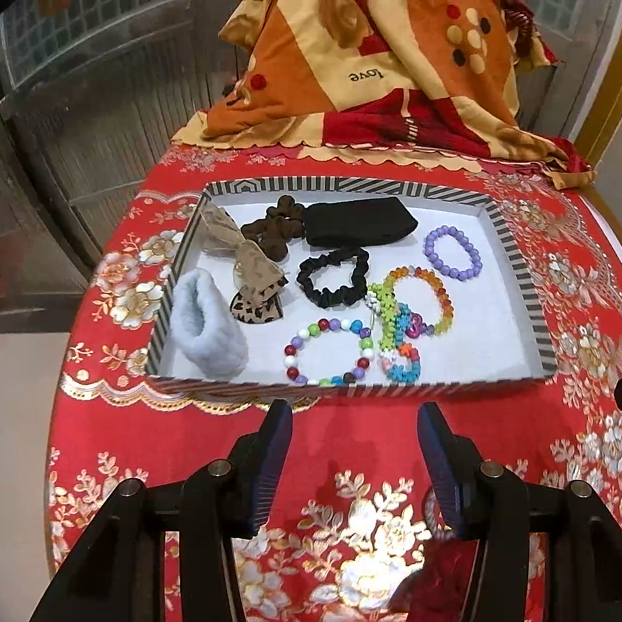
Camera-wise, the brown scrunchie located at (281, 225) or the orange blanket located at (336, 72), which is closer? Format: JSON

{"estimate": "brown scrunchie"}

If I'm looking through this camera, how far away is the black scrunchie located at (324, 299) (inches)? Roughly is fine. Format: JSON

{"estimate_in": 10}

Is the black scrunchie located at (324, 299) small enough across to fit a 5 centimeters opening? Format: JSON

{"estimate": false}

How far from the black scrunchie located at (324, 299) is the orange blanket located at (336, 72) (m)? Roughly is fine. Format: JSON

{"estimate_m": 0.42}

